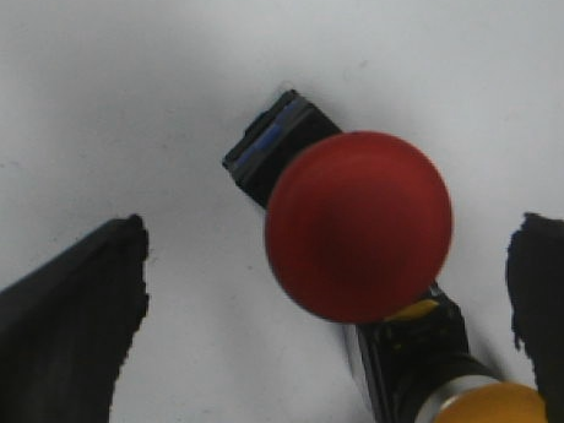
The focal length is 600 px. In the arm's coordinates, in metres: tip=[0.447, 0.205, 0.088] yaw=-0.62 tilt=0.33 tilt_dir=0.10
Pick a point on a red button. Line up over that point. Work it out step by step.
Red button: pixel (358, 224)
Where the gripper would land: (326, 288)
Error right in the picture ≈ 0.007 m
Error up in the picture ≈ 0.013 m
Picture right, in the arm's axes = (cos(yaw), sin(yaw)) = (cos(-0.62), sin(-0.62)) = (0.814, -0.581)
Picture up, in the arm's axes = (-sin(yaw), cos(yaw)) = (0.581, 0.814)
Move = error right × picture right + error up × picture up = 0.007 × (0.814, -0.581) + 0.013 × (0.581, 0.814) = (0.013, 0.007) m
Goal = tip + move = (0.447, 0.205) + (0.013, 0.007) = (0.460, 0.212) m
Distance to move = √(0.013² + 0.007²) = 0.015 m
Already lined up (within 0.02 m)? 0.015 < 0.02, so yes
